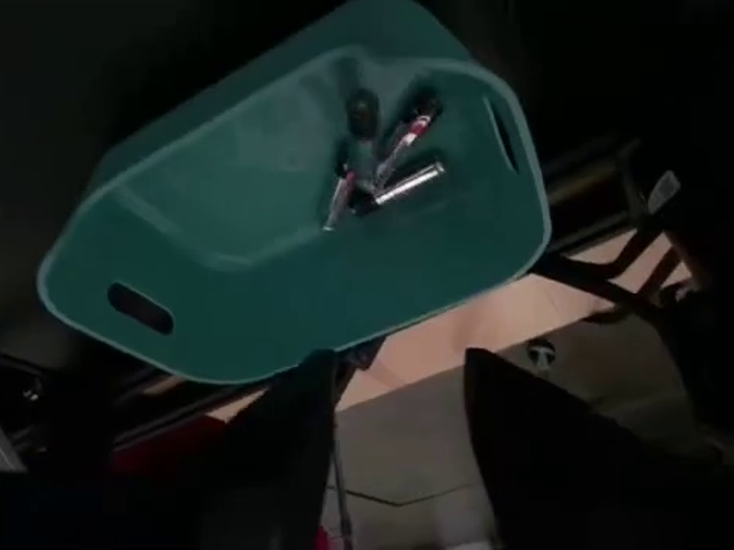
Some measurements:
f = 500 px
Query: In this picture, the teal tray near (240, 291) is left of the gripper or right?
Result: Left.
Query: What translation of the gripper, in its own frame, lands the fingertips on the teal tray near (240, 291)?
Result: Left by 61 mm / down by 29 mm / forward by 111 mm.
